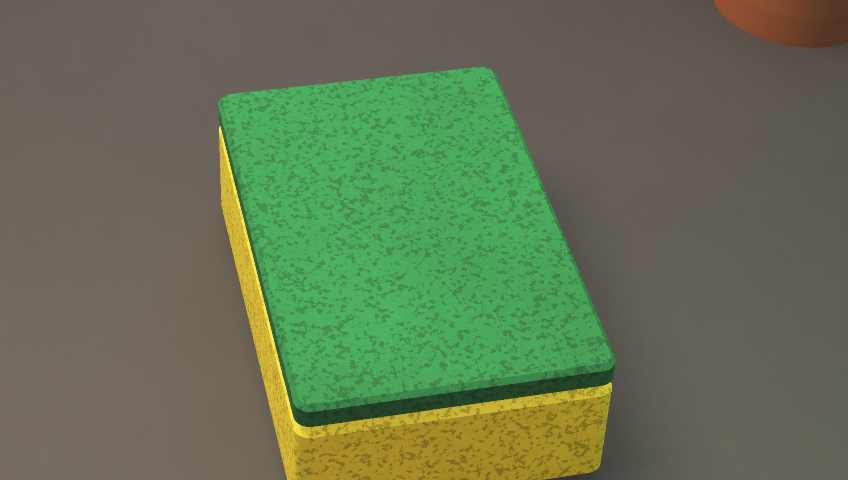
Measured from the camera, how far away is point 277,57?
0.499m

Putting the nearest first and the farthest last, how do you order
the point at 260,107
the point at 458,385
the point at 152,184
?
1. the point at 458,385
2. the point at 260,107
3. the point at 152,184

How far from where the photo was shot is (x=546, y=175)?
1.542 feet

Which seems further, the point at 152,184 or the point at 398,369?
the point at 152,184

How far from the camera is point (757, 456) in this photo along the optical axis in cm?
40.8

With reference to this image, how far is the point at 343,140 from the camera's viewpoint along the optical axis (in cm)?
42.6

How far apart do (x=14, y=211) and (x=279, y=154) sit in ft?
0.228

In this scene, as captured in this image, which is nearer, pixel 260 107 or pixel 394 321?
pixel 394 321

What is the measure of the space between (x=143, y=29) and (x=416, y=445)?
0.167 m

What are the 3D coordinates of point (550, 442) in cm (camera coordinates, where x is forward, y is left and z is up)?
(39.1, -2.4, -3.9)

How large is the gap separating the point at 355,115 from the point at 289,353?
0.238 ft

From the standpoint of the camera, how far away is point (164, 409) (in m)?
0.410

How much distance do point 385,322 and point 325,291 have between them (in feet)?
0.047

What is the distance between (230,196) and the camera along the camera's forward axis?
433mm

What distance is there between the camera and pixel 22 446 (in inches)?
15.81

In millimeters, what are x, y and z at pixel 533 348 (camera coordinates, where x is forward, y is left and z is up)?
(383, -21, -20)

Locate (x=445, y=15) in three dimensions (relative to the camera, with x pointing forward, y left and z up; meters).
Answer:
(0.515, -0.005, 0.057)

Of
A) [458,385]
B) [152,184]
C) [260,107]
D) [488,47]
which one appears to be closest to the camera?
[458,385]

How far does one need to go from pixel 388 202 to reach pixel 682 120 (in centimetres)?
10.4

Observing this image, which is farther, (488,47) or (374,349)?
(488,47)

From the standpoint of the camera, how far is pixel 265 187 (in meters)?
0.414

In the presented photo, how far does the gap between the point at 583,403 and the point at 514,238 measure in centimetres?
3.9

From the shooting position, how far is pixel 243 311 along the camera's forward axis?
432 millimetres
